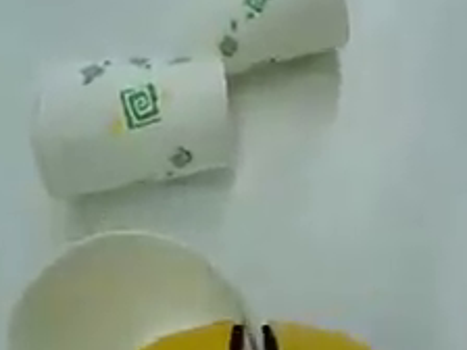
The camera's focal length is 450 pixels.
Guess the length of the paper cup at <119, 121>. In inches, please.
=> 3.4 inches.
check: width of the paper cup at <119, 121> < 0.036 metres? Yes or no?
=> No.
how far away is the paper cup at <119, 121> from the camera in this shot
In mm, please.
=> 180 millimetres.
